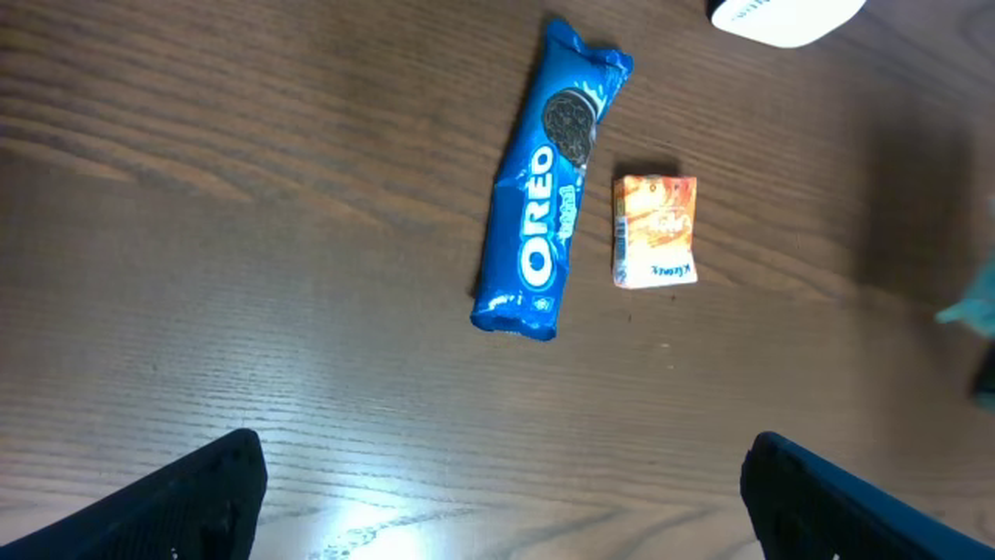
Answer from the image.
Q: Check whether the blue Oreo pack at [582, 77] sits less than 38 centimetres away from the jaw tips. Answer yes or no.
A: Yes.
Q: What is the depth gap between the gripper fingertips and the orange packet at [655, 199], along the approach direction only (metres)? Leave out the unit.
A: 0.250
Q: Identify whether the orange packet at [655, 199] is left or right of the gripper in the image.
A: right
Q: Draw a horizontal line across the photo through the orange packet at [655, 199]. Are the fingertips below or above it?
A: Below.
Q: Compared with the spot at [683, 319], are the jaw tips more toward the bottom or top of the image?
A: Bottom.
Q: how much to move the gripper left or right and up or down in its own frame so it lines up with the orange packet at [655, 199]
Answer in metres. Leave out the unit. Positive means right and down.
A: 0.101, 0.025
